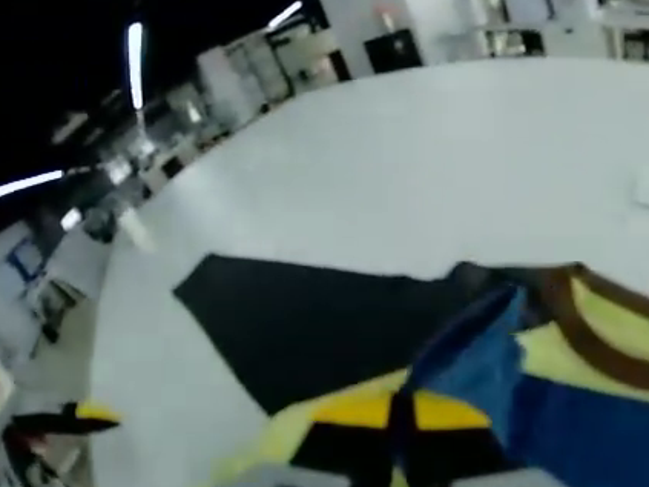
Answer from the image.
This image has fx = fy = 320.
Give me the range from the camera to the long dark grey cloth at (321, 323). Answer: The camera is 25.4 centimetres from the long dark grey cloth at (321, 323).
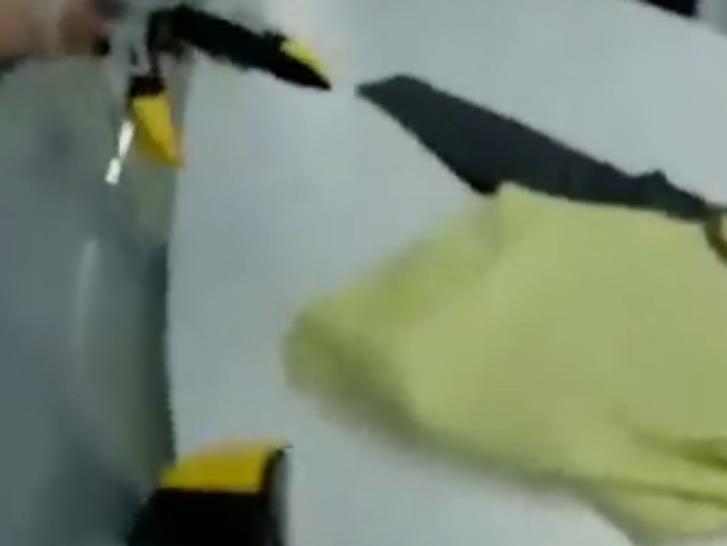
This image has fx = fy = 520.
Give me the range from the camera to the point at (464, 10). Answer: The camera is 99.6 centimetres from the point at (464, 10).
